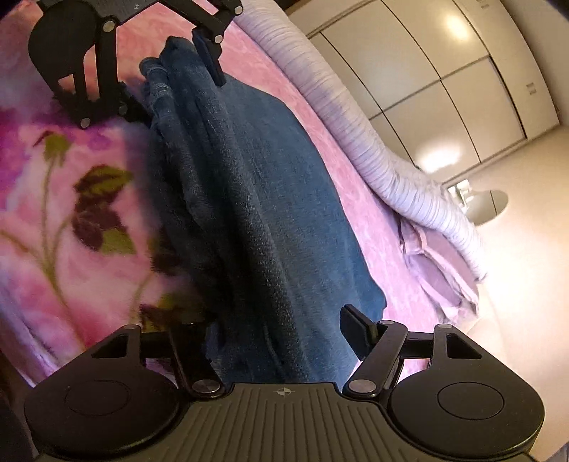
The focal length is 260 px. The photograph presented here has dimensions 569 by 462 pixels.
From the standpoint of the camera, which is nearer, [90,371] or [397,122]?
[90,371]

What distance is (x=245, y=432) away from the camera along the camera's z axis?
0.04 metres

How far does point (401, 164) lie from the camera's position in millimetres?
795

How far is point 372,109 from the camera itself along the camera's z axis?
1.94m

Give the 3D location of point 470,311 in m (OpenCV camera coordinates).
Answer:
(0.752, 0.263, 0.878)

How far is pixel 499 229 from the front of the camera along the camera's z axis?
1303 millimetres

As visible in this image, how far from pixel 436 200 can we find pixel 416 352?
87.4 centimetres

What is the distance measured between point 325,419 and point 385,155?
0.86 m

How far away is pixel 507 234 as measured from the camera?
4.046 ft

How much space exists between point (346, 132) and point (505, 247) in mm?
1230

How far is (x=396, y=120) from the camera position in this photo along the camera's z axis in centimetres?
193.0

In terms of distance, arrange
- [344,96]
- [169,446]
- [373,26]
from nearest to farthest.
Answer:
[169,446] < [344,96] < [373,26]

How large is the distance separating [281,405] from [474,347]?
63mm

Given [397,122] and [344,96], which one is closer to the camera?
[344,96]

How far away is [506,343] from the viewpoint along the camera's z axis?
0.69m

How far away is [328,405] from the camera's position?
1.98 inches

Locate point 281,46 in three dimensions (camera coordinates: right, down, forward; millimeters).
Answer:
(-19, -604, 633)
